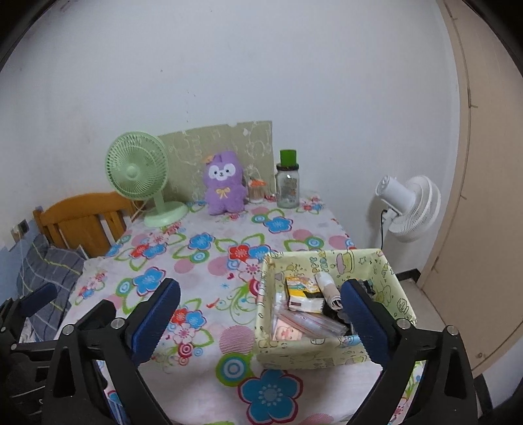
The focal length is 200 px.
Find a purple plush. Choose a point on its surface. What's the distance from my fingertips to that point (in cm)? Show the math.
Where the fingertips would meet: at (261, 279), depth ~ 12.9 cm
Purple plush: at (226, 194), depth ~ 62.8 cm
Forward = object depth - fingertip depth = 62.8 - 12.9 = 49.9 cm
Right of the fingertips ~ -10.8 cm
Down from the fingertips ~ -13.2 cm
Total distance = sqrt(forward**2 + right**2 + down**2) = sqrt(49.9**2 + (-10.8)**2 + (-13.2)**2) = 52.7 cm
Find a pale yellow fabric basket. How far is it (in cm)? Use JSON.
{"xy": [365, 264], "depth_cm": 29.8}
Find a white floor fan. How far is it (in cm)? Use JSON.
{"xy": [414, 202], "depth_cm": 59.4}
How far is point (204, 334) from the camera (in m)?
0.28
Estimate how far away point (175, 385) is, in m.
0.20
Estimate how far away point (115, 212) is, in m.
0.73
